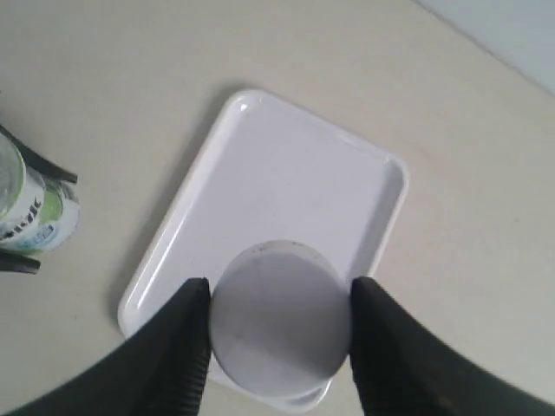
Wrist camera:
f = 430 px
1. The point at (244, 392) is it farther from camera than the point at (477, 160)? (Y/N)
N
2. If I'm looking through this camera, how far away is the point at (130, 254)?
377 millimetres
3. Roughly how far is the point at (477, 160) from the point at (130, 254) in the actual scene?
344 millimetres
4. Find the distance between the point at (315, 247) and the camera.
394 millimetres
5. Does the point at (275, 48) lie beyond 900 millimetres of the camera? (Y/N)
N
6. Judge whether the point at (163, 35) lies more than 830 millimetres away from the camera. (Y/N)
N
